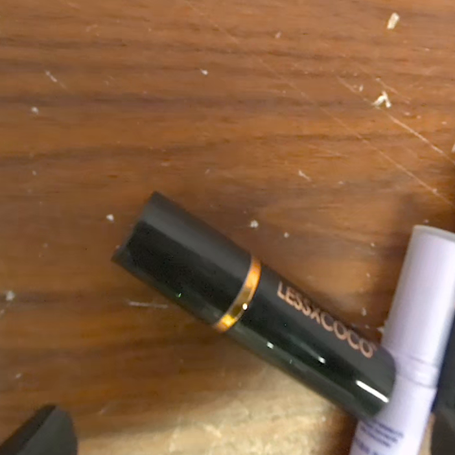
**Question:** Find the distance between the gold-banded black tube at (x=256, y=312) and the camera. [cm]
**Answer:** About 10.9 cm from the camera.

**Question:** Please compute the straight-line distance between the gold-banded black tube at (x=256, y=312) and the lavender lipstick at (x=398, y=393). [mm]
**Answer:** Around 49 mm, point to point.

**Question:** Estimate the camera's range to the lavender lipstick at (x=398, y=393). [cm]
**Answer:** Roughly 12.3 cm.

